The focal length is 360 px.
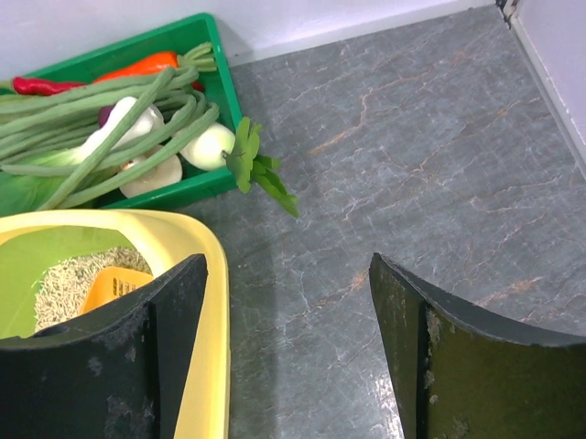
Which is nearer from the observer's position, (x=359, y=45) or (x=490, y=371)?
(x=490, y=371)

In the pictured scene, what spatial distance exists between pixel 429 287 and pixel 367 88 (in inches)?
16.34

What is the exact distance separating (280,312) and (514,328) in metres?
0.33

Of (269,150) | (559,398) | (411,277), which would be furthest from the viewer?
(269,150)

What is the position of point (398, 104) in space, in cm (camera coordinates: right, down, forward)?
(13.7, -14.7, 45.4)

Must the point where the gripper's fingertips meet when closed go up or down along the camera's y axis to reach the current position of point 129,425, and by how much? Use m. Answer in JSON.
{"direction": "down", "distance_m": 0.028}

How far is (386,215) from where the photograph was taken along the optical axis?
408mm

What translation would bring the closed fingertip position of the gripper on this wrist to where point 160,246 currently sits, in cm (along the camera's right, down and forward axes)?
(-9.7, 0.2, 12.3)

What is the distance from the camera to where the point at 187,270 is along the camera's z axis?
12.5 centimetres

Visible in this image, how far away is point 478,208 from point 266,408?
1.020 feet

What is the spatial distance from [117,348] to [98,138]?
1.204 ft

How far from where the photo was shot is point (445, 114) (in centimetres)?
44.0

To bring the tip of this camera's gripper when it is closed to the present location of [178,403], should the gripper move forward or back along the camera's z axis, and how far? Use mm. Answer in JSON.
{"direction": "back", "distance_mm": 36}

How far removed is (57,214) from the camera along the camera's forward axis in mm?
293

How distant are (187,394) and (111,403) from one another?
21.5cm

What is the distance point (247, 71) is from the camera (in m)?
0.51

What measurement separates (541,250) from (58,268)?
546 millimetres

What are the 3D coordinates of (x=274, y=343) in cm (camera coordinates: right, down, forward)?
(-1.8, 13.1, 37.9)

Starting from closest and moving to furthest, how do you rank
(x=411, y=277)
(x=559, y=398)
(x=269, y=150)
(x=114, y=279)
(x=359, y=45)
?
(x=559, y=398) < (x=411, y=277) < (x=114, y=279) < (x=269, y=150) < (x=359, y=45)

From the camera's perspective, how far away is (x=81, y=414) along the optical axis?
0.208 feet

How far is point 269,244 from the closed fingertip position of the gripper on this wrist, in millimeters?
268

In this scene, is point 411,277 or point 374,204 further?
point 374,204

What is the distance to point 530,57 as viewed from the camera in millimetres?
454

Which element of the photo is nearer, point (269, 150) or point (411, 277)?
point (411, 277)

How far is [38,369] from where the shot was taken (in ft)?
0.17

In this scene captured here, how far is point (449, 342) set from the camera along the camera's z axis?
3.12 inches

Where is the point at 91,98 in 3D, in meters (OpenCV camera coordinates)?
(-0.218, -0.133, 0.386)
